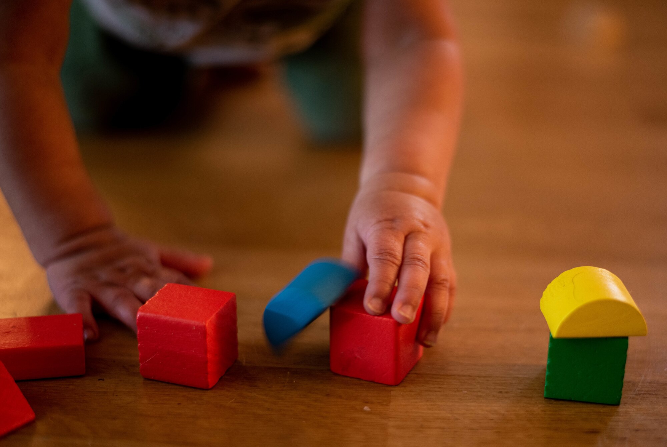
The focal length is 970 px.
Input: How far would I have to move to get from the green cube block at (586, 369) to the blue wedge block at (306, 298) in a straight line?
[A] 5 inches [B] 10 inches [C] 1 inch [D] 3 inches
Output: A
Input: Where along the depth axis is the red cube block at (371, 341), counting from the camera?
[A] 2 inches [B] 8 inches [C] 17 inches [D] 4 inches
Output: C
Input: Give me the longest visible dimension of the blue wedge block at (306, 298). Answer in inches. Roughly is fine.
Output: 2 inches
Input: Report the point-to-point distance between the yellow semicircle block at (590, 306) and the red cube block at (371, 341).
[A] 4 inches [B] 2 inches
Output: A
